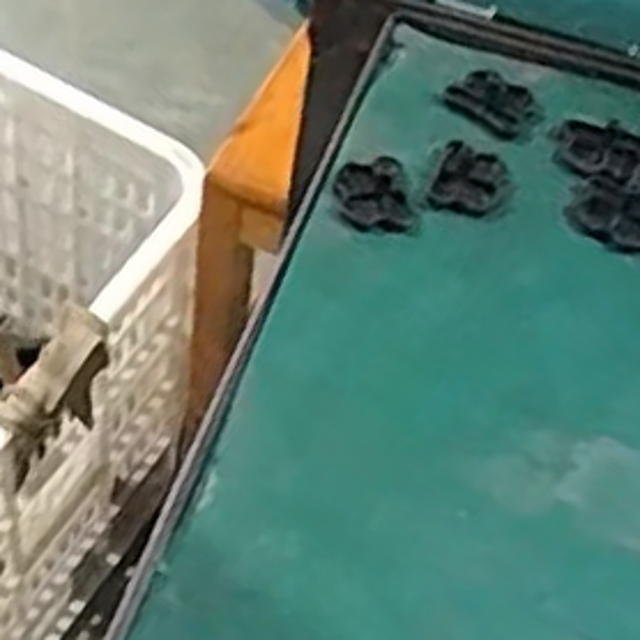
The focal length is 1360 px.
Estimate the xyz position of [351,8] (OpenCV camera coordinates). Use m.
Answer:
(0.011, -0.121, 0.547)

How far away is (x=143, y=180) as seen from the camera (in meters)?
1.010

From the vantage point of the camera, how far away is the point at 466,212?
481 millimetres

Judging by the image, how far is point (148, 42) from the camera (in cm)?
168.1

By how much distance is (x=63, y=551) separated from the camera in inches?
41.63

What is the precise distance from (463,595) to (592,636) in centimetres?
3.8

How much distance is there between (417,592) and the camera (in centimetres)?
39.6

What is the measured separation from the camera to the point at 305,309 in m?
0.454

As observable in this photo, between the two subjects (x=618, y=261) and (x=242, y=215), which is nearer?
(x=618, y=261)

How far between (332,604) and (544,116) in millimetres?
212

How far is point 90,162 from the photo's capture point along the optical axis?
103.1 centimetres

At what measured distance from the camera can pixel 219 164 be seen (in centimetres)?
93.1

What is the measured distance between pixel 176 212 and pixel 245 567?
61.2 centimetres

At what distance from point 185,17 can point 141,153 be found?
75.3cm

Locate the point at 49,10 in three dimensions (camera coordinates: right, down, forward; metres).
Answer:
(-0.319, -0.364, 1.622)

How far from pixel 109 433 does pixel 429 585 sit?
0.659 m

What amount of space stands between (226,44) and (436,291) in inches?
49.42

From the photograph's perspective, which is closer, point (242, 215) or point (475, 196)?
point (475, 196)

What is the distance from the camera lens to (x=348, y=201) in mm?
478

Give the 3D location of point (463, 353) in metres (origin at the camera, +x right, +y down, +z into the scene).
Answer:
(0.046, 0.011, 0.446)
